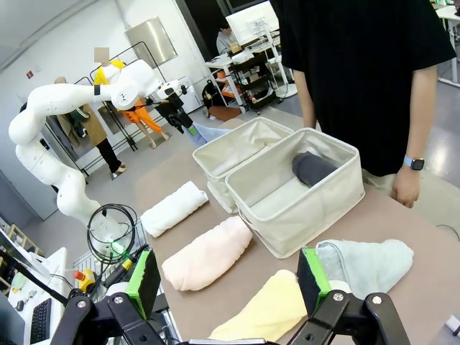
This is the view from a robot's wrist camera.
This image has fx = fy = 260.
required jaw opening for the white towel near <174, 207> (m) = 0.09
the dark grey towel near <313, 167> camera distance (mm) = 651
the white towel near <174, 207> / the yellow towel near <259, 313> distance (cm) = 45
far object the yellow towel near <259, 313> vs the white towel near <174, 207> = white towel
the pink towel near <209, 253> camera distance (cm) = 59
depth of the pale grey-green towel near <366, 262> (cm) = 35
